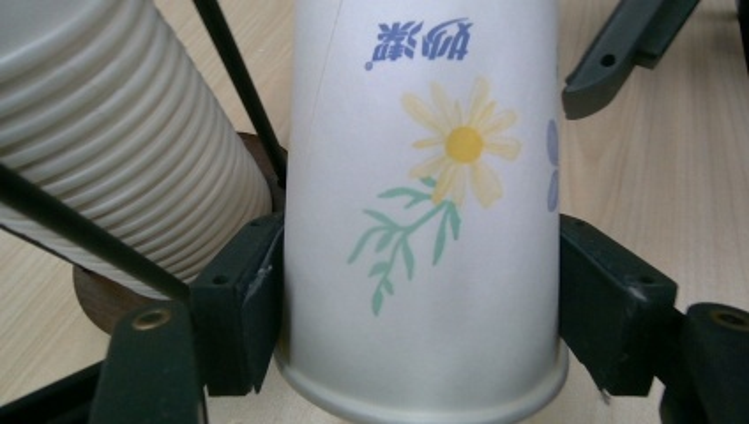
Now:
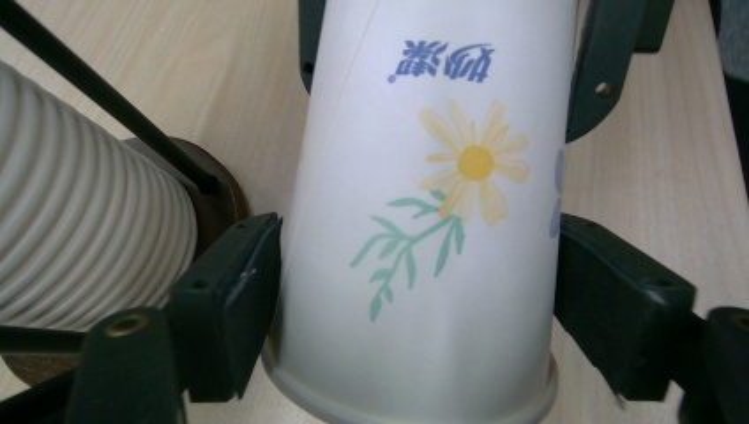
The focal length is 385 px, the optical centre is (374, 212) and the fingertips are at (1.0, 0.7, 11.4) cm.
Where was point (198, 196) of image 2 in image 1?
[275, 188]
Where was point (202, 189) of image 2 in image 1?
[279, 182]
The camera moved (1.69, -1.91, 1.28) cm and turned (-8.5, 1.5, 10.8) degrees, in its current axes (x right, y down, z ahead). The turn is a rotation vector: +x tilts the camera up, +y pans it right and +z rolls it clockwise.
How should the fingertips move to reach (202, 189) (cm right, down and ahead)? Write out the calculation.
In image 1: (279, 182)
Lens distortion: small
With the camera's turn undone = (279, 182) rotated by (8.5, -1.5, -10.8) degrees = (257, 143)
Disparity in x = 257 − 202 = 55 px
Pixels from centre = 257 − 374 = -117 px
Depth = (focal length × move right − pixels from centre × move ahead) / disparity = (385 × 1.69 − (-117) × 1.28) / 55 = (650.65 − (-149.76)) / 55 = 800.41 / 55 = 14.6 cm
Right of the camera = (x − centre x) × depth / focal length = (202 − 374) × 14.6 / 385 = -6.5 cm
Down from the camera = (y − centre y) × depth / focal length = (189 − 212) × 14.6 / 385 = -0.9 cm
Offset = (right, down, depth) − fingertips = (-6.5, -0.9, 14.6) − (1.0, 0.7, 11.4) = (-7.5, -1.6, 3.2) cm
Between the fingers? no
